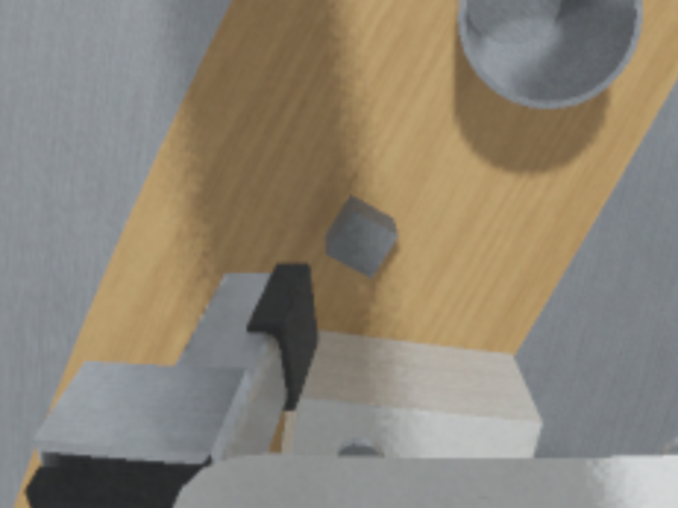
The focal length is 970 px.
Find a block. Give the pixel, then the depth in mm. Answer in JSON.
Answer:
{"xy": [362, 236], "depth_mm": 484}

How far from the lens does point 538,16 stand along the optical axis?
46.9 centimetres

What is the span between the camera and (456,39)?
477 mm

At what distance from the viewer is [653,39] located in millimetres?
478

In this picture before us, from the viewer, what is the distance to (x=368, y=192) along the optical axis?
50.4 cm

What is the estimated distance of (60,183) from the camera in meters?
0.50

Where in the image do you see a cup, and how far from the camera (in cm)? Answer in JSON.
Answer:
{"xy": [550, 13], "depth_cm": 46.9}

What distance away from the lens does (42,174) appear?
19.56 inches
